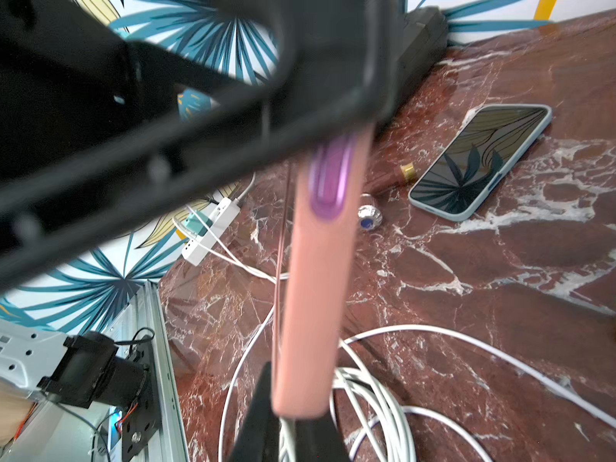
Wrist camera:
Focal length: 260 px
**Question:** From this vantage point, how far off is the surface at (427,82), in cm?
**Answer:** 45.6

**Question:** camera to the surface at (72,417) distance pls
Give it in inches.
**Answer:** 19.8

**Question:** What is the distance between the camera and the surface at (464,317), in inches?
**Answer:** 9.5

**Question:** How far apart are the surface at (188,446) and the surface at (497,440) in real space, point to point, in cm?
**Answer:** 33.5

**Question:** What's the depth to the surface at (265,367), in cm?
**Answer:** 9.1

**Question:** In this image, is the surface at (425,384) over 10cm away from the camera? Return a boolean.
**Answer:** True

